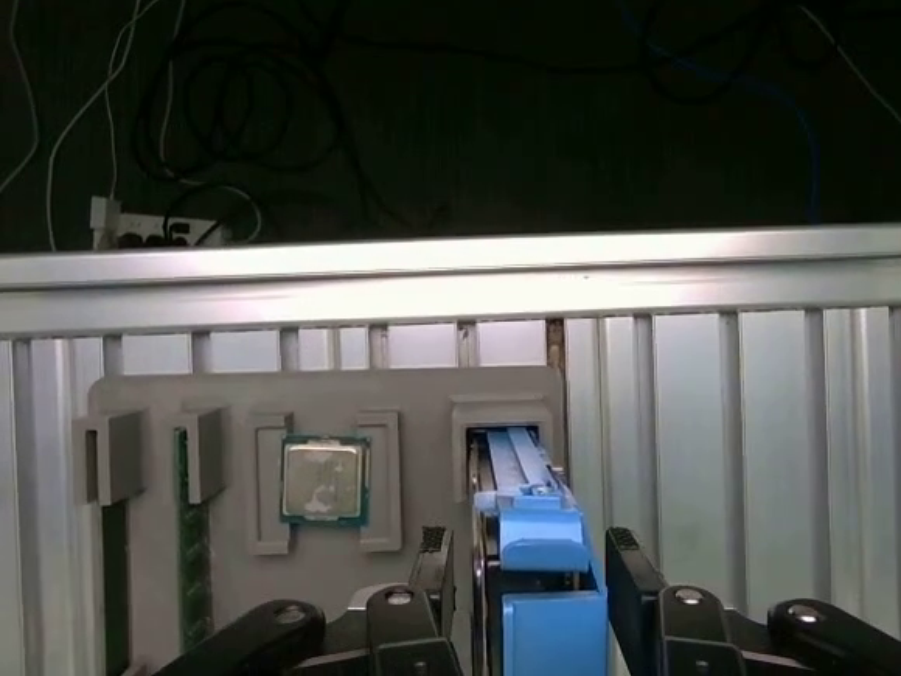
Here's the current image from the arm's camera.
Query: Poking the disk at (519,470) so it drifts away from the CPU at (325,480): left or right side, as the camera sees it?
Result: left
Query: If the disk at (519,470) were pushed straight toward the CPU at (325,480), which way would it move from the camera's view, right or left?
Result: left
